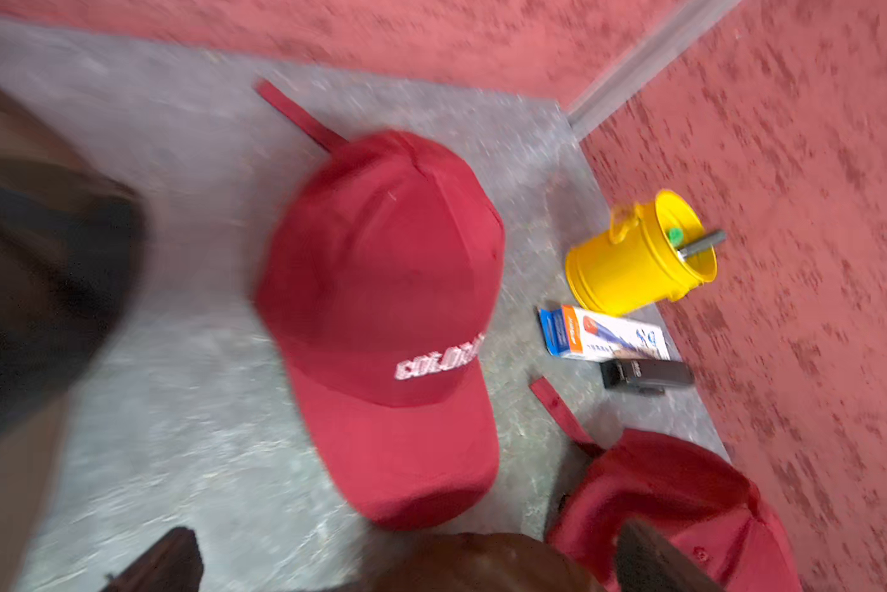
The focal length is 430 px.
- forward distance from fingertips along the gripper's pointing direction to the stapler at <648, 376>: 0.306 meters
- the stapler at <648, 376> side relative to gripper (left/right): right
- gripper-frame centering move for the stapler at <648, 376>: right: 0.254 meters / down: 0.180 meters
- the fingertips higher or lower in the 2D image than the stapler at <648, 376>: lower
